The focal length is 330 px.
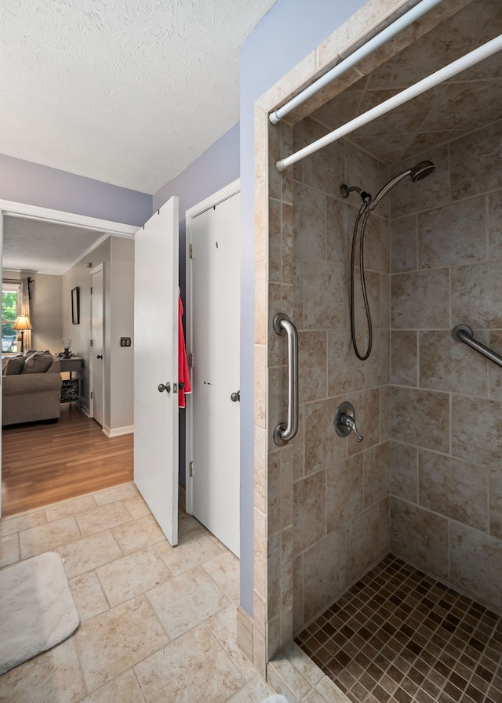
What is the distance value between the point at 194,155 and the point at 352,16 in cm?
153

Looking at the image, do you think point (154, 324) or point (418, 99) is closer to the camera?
point (418, 99)

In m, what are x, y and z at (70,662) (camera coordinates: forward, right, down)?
(1.28, -0.70, 1.20)

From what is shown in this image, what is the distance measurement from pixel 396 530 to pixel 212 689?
116 centimetres

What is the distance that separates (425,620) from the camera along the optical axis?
1.41m

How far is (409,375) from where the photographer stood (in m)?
1.75

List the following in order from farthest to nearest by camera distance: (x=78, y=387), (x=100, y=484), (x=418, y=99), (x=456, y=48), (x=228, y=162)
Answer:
(x=78, y=387), (x=100, y=484), (x=228, y=162), (x=418, y=99), (x=456, y=48)

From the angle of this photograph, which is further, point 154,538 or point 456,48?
point 154,538

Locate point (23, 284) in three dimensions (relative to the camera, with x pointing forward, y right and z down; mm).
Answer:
(6805, -4671, -1367)

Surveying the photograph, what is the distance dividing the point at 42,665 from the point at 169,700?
1.76 feet

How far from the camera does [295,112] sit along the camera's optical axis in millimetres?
1121

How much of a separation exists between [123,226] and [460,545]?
296cm

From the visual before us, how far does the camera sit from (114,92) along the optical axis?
161 centimetres

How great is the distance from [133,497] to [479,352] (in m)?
2.46

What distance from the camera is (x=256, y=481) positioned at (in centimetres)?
119

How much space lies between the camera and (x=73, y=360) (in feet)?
17.7

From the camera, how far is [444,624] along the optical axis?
1.39 metres

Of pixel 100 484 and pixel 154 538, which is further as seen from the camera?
pixel 100 484

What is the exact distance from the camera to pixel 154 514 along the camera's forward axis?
7.44ft

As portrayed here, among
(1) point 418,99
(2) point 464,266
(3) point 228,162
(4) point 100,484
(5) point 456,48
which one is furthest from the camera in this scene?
(4) point 100,484

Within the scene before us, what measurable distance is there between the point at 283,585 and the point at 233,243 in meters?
1.61

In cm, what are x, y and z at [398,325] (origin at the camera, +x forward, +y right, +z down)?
(180, 80, -14)

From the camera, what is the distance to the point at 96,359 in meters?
4.64
